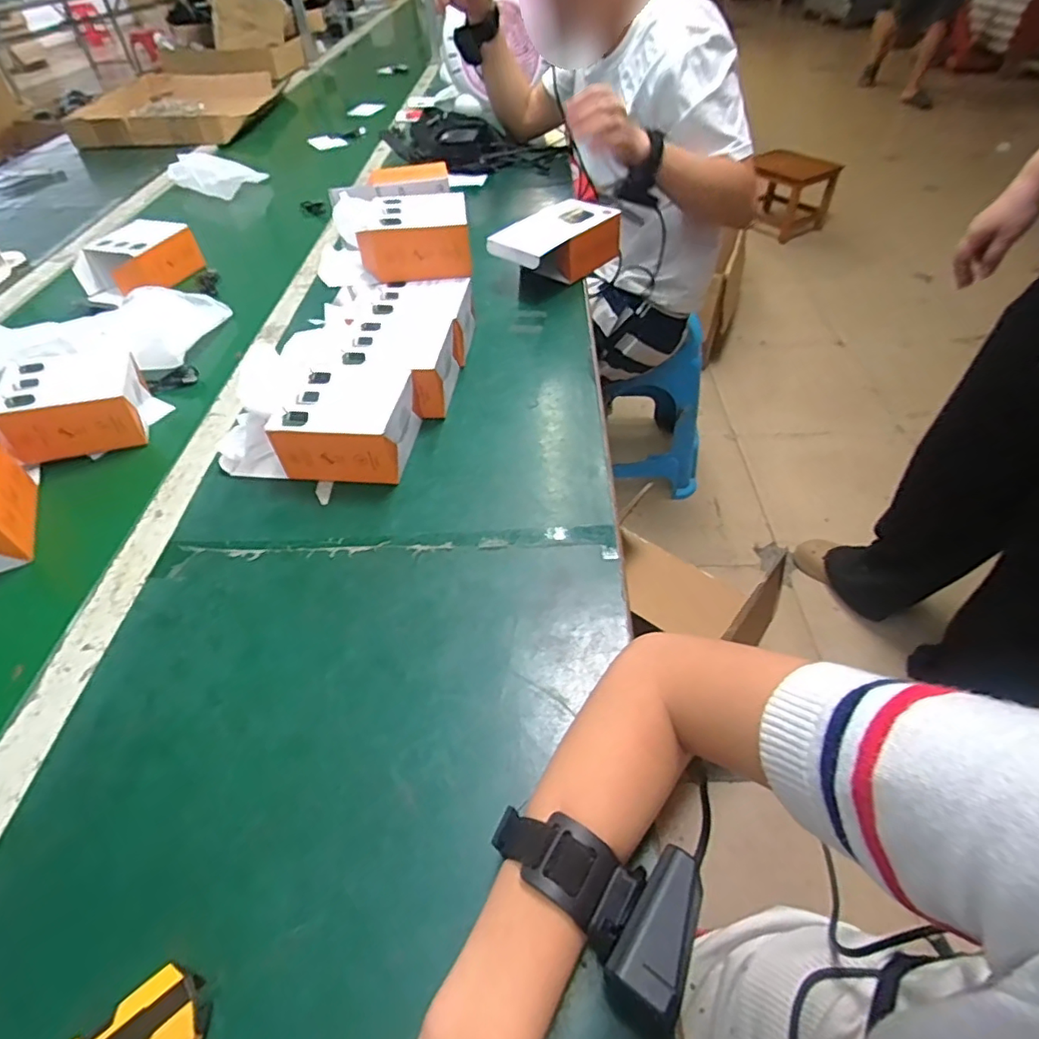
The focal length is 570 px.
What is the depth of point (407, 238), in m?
0.653
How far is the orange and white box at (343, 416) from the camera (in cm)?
55.4
